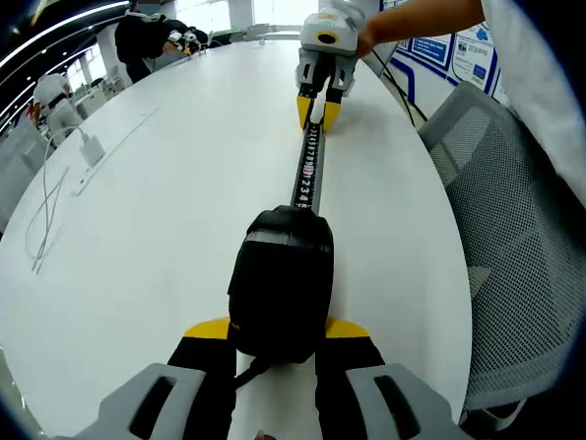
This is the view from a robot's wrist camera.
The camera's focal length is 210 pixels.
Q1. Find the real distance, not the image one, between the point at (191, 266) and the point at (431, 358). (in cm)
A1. 22.8 cm

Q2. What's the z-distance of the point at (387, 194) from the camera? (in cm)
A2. 22.1 cm

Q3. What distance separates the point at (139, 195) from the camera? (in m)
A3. 0.215 m

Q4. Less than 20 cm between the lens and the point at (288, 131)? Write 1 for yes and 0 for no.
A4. 0

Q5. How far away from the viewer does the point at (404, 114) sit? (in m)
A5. 0.361 m

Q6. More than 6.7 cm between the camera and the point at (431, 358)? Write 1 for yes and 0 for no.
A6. 1

